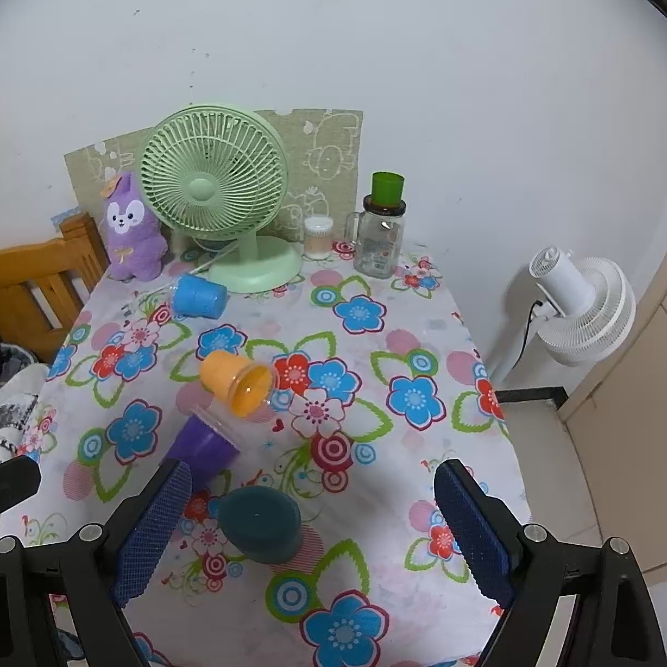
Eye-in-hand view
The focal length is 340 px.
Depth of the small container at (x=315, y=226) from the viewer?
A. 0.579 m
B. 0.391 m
A. 0.579 m
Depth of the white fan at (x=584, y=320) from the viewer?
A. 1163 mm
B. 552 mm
B. 552 mm
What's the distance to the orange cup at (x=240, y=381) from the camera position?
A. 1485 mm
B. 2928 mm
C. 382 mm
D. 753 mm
C. 382 mm
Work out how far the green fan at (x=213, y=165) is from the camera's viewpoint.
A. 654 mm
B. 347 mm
B. 347 mm
